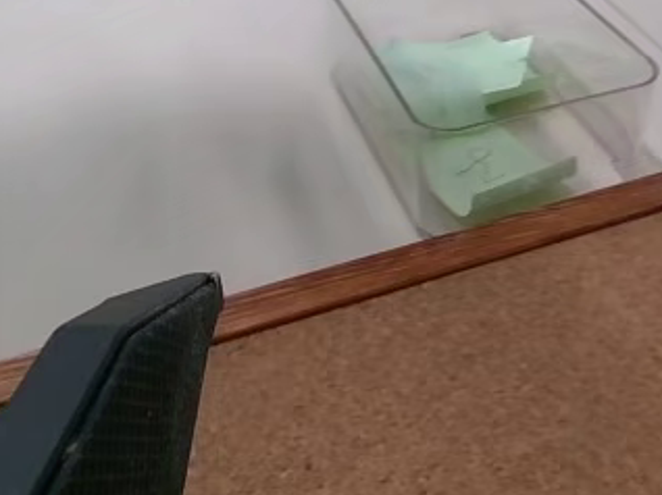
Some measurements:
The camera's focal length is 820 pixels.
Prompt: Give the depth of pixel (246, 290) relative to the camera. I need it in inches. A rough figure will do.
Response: approximately 12in

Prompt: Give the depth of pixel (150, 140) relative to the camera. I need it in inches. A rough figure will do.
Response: approximately 15in

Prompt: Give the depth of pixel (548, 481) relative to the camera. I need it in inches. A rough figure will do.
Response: approximately 9in

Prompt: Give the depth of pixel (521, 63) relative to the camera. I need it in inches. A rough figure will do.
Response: approximately 14in

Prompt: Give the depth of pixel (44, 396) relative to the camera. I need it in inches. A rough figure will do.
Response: approximately 3in

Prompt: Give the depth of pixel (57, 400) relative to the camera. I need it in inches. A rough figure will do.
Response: approximately 3in

